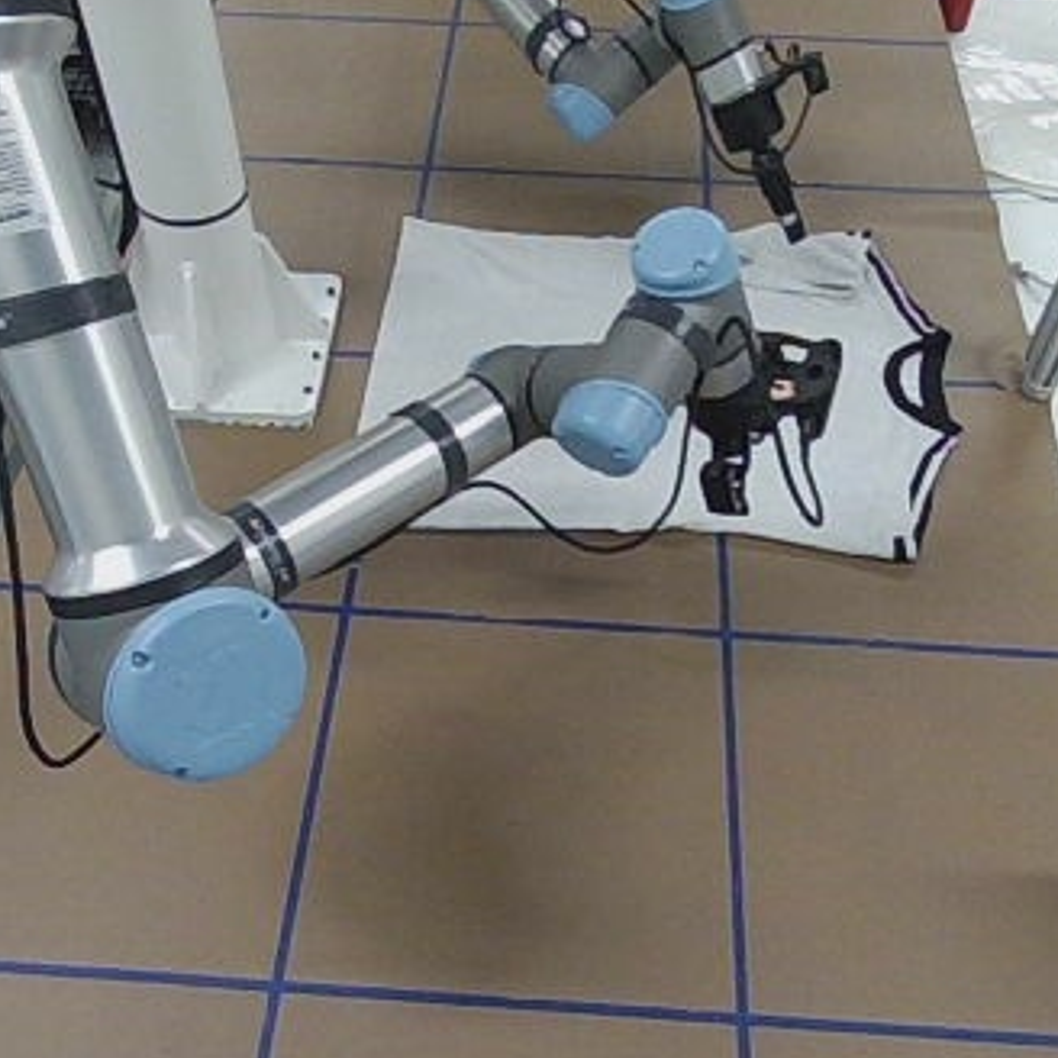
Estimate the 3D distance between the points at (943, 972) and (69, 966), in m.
0.76
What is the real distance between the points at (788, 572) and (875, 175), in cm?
76.7
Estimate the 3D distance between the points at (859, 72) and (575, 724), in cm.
129.8
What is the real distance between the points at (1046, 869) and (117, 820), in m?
0.86
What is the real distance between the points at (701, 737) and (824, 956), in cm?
23.8
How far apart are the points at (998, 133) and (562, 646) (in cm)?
133.1
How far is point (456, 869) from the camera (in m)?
1.09
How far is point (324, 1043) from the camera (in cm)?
99.6
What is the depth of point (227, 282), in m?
1.35
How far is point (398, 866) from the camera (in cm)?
108.8
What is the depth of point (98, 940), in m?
1.05
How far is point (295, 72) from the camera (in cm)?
186.0
